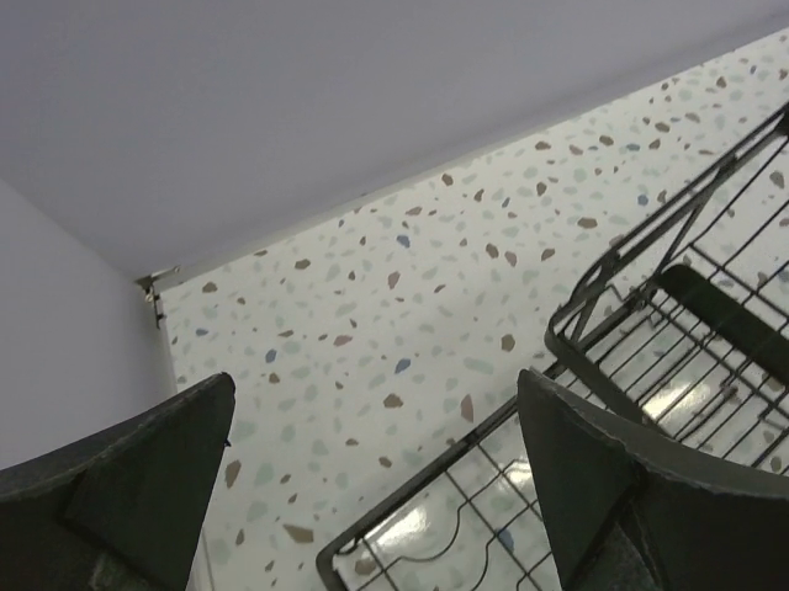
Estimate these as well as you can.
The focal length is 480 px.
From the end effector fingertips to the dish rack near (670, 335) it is 16.4 inches.
